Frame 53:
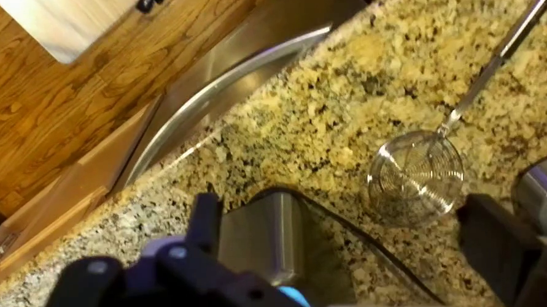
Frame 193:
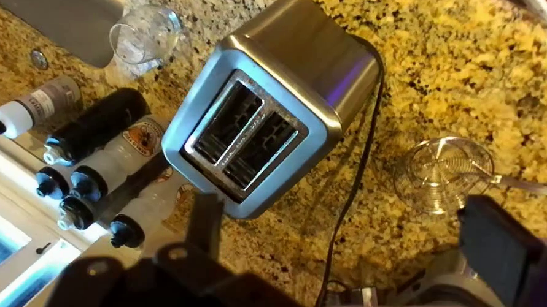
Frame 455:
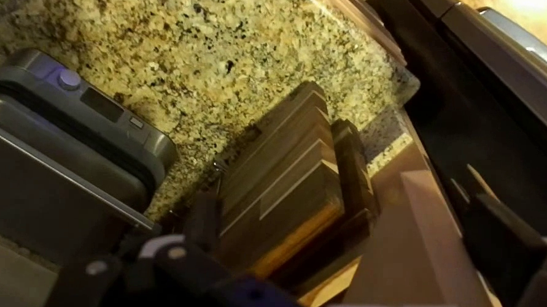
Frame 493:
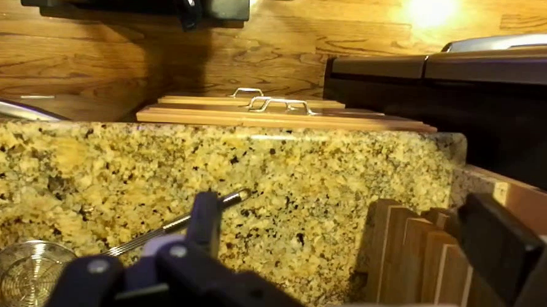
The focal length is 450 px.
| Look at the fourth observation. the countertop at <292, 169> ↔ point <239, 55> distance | 96.7 centimeters |
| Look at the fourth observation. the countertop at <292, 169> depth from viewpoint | 66.8 centimeters |
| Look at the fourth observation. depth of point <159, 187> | 63.7 centimeters |
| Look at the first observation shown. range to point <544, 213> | 63.1 centimeters |
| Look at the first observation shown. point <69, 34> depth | 63.6 centimeters |
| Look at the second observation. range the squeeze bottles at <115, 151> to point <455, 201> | 59.6 centimeters |
